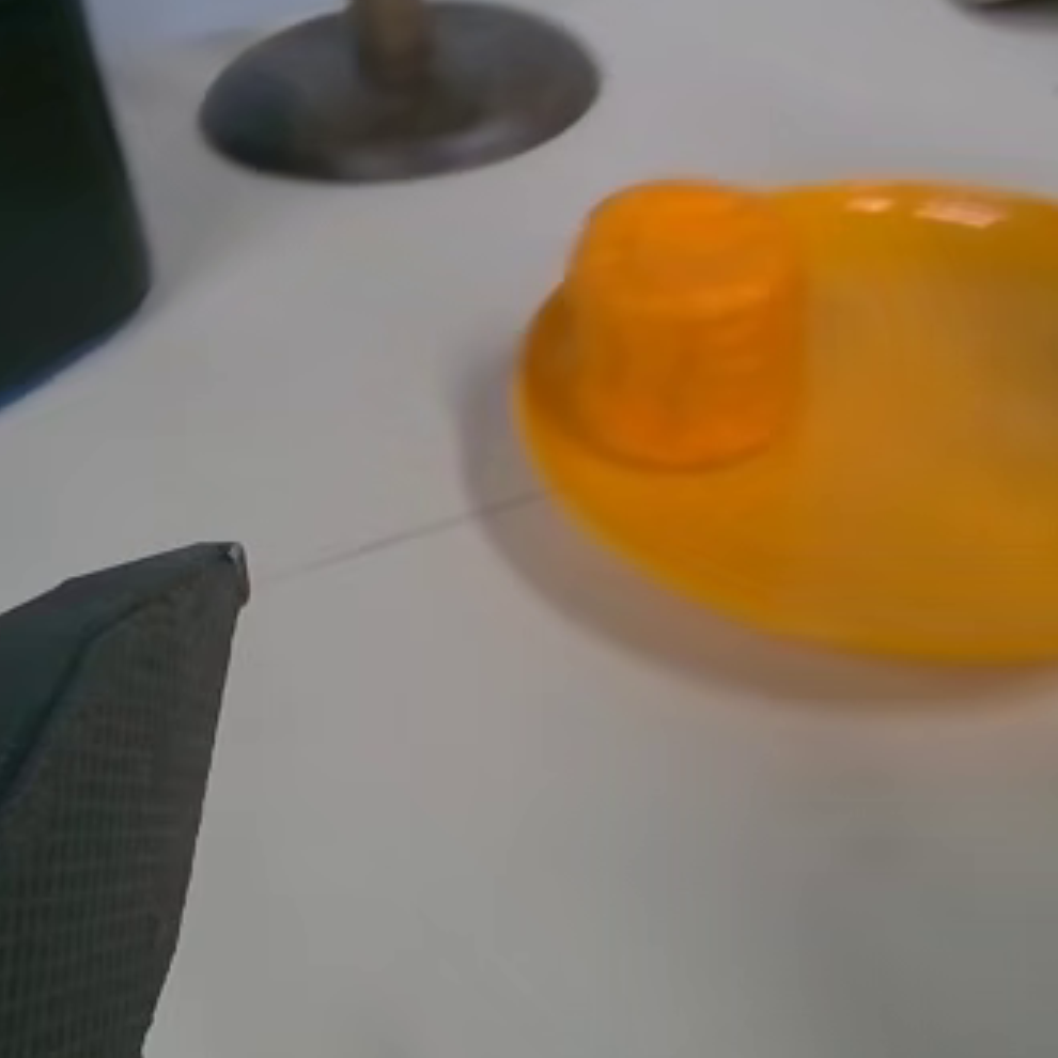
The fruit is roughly 56 mm across.
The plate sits 308 mm from the camera.
